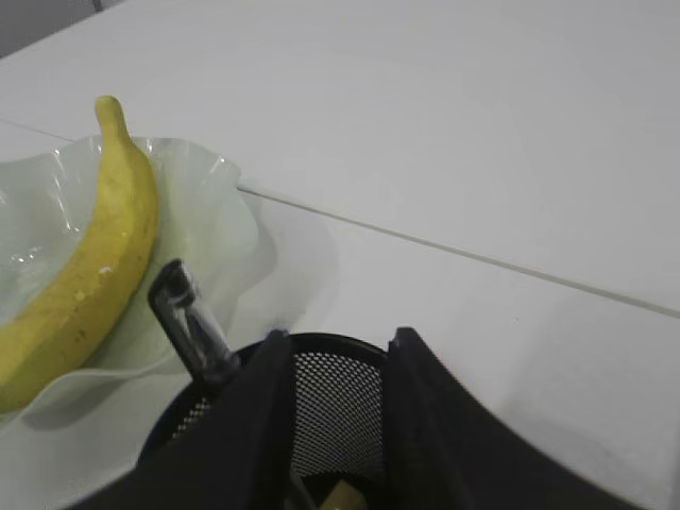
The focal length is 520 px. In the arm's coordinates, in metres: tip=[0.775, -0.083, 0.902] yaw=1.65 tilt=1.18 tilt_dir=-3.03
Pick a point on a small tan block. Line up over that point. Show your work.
Small tan block: pixel (346, 493)
Spot straight below the gripper: (359, 501)
Error right in the image ≈ -0.005 m
Error up in the image ≈ 0.002 m
Image right, in the arm's axes = (cos(yaw), sin(yaw)) = (cos(1.65), sin(1.65)) = (-0.079, 0.997)
Image up, in the arm's axes = (-sin(yaw), cos(yaw)) = (-0.997, -0.079)
Move = error right * image right + error up * image up = -0.005 * (-0.079, 0.997) + 0.002 * (-0.997, -0.079) = (-0.002, -0.005) m
Goal = tip + move = (0.775, -0.083) + (-0.002, -0.005) = (0.773, -0.088) m
Distance to move = sqrt((-0.002)^2 + (-0.005)^2) = 0.005 m
Already lined up (within 0.02 m)? 0.005 < 0.02, so yes
